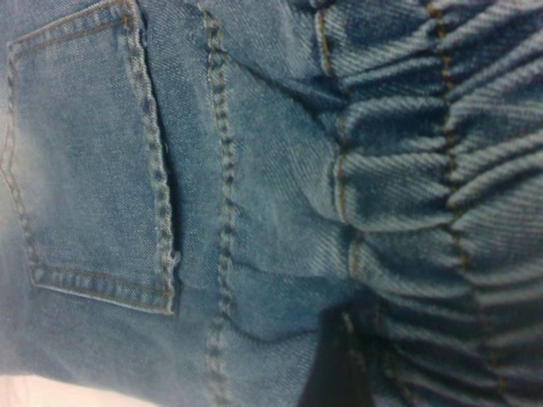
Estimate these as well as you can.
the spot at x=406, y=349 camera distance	11.1 cm
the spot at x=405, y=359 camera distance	11.2 cm
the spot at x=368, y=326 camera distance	11.5 cm
